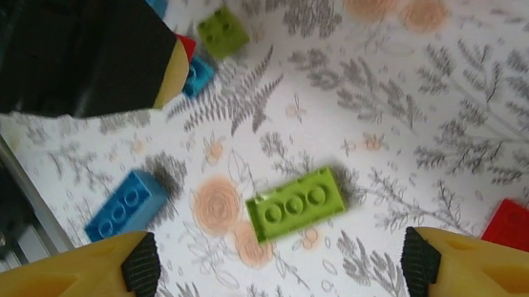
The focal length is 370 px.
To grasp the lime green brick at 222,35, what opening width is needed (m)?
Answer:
0.03 m
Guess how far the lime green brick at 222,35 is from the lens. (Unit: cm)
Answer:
30 cm
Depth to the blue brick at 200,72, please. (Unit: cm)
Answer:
31 cm
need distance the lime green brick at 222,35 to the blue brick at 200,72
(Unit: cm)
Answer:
4 cm
